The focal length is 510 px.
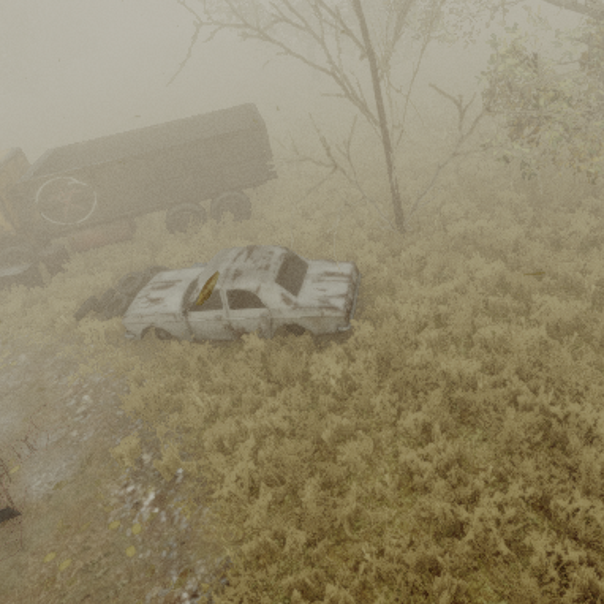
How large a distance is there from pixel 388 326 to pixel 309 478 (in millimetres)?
2533

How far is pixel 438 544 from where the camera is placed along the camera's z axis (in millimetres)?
5946

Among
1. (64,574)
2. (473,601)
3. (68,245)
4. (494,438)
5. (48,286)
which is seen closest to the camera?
(473,601)

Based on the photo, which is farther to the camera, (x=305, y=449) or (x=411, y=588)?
(x=305, y=449)

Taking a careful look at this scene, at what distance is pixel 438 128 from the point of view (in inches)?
588

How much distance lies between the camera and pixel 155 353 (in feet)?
32.0

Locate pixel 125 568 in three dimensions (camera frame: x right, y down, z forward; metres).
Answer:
(-2.05, 3.07, 6.59)

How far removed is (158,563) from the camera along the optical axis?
21.5 ft

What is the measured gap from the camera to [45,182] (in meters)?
12.1

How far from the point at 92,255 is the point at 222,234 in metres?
3.42

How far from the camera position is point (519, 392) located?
7.12m

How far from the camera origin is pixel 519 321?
8.29 meters

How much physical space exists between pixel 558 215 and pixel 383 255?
3.79 m

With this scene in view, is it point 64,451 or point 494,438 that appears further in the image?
point 64,451

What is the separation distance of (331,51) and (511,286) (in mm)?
26268

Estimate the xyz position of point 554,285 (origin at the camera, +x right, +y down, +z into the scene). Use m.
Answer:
(4.46, -0.32, 8.73)

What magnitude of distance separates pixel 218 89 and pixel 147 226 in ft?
59.7

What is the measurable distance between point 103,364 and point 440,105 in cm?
1539

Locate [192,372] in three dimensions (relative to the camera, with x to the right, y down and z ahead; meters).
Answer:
(-1.83, 1.13, 8.92)

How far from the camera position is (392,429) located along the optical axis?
7.26m

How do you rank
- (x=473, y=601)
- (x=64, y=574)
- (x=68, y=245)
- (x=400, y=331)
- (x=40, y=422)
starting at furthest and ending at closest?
(x=68, y=245), (x=40, y=422), (x=400, y=331), (x=64, y=574), (x=473, y=601)

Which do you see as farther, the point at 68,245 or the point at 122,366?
the point at 68,245

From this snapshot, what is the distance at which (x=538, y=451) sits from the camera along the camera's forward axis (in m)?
6.36
